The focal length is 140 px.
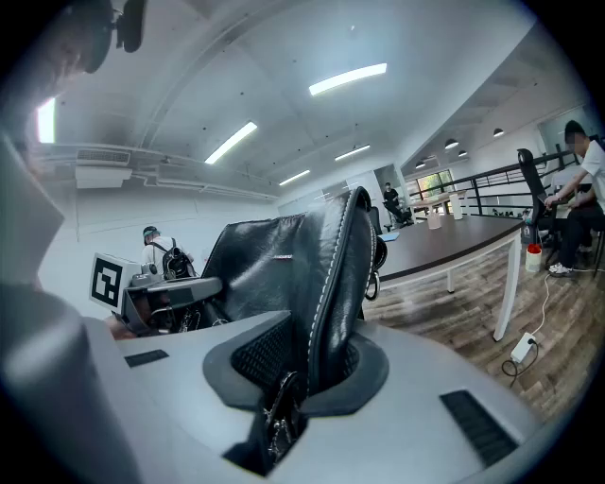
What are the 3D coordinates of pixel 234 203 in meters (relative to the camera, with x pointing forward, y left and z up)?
(4.446, 2.216, 1.219)

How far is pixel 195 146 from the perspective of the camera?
2.545 metres

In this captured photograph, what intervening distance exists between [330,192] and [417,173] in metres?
4.223

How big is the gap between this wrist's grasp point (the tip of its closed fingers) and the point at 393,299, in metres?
1.753

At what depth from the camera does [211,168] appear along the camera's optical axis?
3.496 meters

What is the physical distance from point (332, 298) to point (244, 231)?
140mm

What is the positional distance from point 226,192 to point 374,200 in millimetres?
5358

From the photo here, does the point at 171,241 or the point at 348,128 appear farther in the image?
the point at 348,128

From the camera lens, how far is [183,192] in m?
2.908

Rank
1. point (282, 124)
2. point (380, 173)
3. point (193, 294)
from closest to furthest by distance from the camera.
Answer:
point (193, 294) < point (282, 124) < point (380, 173)

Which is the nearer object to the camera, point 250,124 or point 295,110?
point 250,124

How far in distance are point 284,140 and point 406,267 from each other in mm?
4794

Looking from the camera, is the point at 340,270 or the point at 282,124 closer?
the point at 340,270

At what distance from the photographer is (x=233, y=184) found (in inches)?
165.88

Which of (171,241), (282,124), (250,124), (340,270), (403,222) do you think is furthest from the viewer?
(403,222)

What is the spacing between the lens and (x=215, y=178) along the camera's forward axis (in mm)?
3575

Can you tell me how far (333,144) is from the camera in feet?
14.637

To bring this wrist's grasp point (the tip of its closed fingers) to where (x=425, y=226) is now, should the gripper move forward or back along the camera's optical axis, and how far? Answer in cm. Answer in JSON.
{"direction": "forward", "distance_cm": 79.2}

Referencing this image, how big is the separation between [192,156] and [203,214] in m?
1.533

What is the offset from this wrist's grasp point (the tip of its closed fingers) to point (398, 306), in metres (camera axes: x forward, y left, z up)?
(1.117, -1.005, -0.632)

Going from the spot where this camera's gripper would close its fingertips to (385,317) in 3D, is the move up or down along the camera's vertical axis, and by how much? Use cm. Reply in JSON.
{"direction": "down", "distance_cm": 69.4}

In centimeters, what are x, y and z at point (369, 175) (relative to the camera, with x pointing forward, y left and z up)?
(513.6, -272.6, 260.7)

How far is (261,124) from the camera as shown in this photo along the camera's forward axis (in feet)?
9.632

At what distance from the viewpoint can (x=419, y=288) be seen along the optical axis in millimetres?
1319

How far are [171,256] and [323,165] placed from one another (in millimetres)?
6007

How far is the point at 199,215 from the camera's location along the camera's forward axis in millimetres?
3221

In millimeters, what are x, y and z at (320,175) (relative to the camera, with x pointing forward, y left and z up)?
(5736, -837, 2761)
